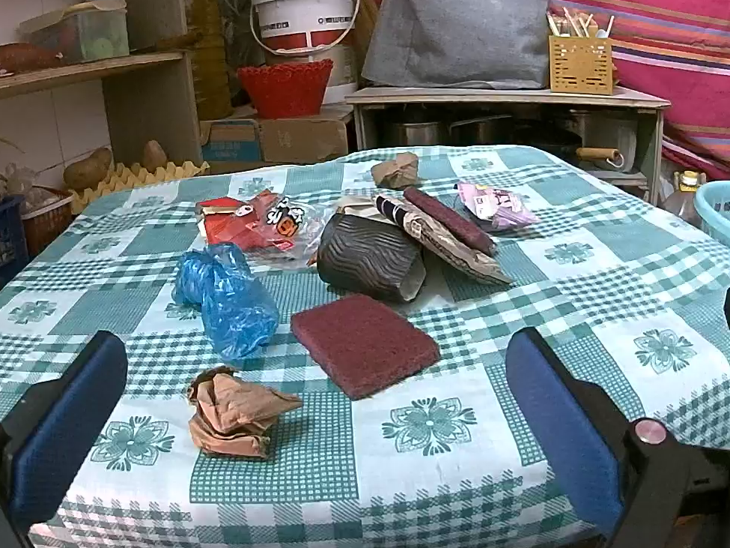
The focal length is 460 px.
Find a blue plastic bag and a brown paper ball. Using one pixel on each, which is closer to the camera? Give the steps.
Blue plastic bag: at (228, 302), depth: about 32.9 cm
Brown paper ball: at (397, 169), depth: about 61.1 cm
Comparison: 32.9 < 61.1
Closer: blue plastic bag
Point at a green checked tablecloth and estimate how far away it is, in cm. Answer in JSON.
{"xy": [576, 328], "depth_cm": 28.0}
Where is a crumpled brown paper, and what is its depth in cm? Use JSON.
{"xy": [236, 411], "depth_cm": 21.5}
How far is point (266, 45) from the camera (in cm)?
131.3
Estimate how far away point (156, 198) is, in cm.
69.9
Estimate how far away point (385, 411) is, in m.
0.244
